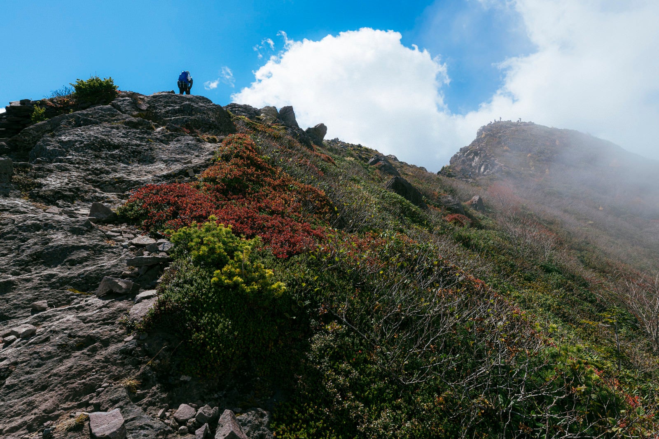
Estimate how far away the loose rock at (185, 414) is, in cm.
341.8
